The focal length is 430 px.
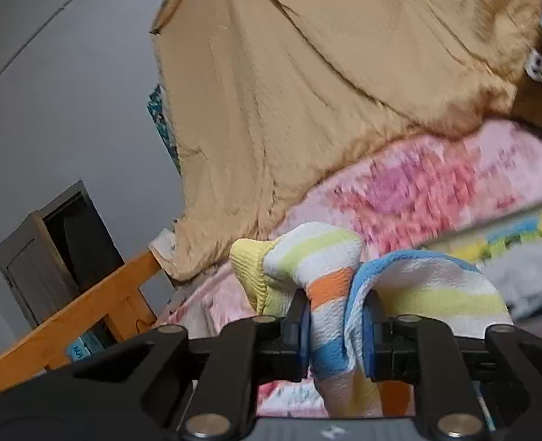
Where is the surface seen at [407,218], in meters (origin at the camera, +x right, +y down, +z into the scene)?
(0.256, -0.003, 0.783)

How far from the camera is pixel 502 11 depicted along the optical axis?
755 mm

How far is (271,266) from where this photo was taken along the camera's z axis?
142 millimetres

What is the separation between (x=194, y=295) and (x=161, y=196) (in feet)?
3.236

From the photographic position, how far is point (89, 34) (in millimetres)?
1554

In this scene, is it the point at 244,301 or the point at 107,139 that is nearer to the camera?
the point at 244,301

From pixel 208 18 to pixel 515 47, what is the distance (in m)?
1.001

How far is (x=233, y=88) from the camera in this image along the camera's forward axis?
1.286 meters

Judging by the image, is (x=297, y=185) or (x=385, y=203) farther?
(x=297, y=185)

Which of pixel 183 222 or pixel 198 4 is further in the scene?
pixel 198 4

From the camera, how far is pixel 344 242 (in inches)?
5.31

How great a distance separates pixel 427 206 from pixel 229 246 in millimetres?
454

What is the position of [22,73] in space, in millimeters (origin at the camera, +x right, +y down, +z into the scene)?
(-1208, -659, 1710)

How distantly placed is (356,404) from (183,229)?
0.990m

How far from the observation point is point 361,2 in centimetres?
108.7

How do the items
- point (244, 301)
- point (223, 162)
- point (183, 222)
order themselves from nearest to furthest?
point (244, 301) → point (183, 222) → point (223, 162)

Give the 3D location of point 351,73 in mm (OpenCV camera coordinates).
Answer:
(200, -378, 1046)

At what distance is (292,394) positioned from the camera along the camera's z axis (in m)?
0.430

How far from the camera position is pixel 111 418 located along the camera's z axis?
2.30 inches

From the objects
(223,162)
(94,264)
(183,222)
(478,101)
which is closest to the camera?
(478,101)

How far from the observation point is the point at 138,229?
1.727m

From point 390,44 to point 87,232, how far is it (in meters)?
1.490

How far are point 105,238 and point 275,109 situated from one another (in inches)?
42.19
